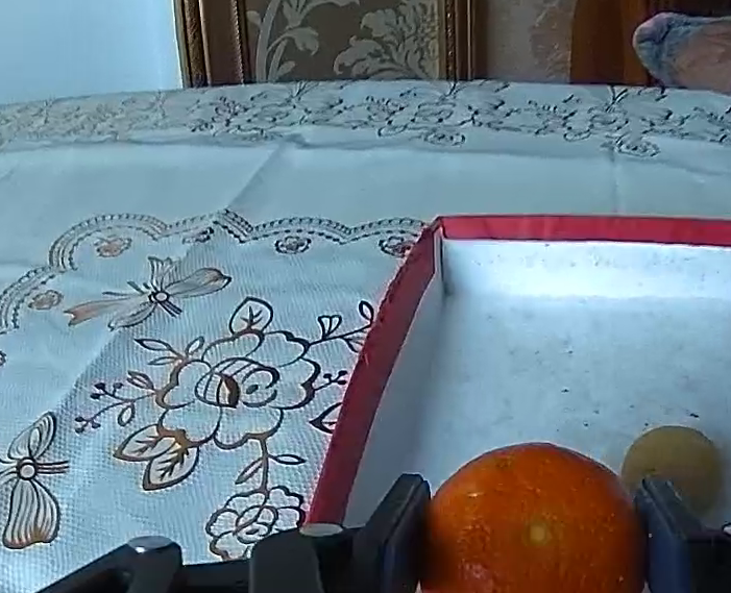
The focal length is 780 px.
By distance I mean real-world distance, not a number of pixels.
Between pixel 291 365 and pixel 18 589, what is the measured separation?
0.426 feet

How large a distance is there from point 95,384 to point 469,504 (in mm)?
201

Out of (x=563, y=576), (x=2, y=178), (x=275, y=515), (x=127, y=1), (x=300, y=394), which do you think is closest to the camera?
(x=563, y=576)

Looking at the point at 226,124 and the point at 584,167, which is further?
the point at 226,124

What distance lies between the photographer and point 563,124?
1.617 feet

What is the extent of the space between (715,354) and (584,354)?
0.049 meters

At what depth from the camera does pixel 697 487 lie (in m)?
0.193

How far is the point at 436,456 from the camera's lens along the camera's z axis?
0.780 ft

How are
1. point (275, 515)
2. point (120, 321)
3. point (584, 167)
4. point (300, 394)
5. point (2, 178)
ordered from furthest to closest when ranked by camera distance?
point (2, 178)
point (584, 167)
point (120, 321)
point (300, 394)
point (275, 515)

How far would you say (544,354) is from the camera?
0.277 m

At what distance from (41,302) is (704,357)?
292 millimetres

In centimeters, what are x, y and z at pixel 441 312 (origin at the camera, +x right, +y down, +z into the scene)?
(2.9, 0.6, 30.2)

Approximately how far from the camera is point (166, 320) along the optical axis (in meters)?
0.325

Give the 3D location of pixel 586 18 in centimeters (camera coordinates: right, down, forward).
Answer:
(33.0, -43.7, 112.8)

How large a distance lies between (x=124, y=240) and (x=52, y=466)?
0.556ft

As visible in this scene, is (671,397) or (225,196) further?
(225,196)

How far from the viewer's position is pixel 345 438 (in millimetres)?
210

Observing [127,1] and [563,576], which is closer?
[563,576]

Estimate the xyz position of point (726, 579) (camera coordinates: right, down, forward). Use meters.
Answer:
(0.048, 0.039, 0.094)

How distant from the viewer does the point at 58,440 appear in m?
0.261

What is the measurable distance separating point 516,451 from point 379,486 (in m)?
0.088

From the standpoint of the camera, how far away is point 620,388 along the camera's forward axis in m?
0.257

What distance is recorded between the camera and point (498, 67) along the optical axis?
1.137m
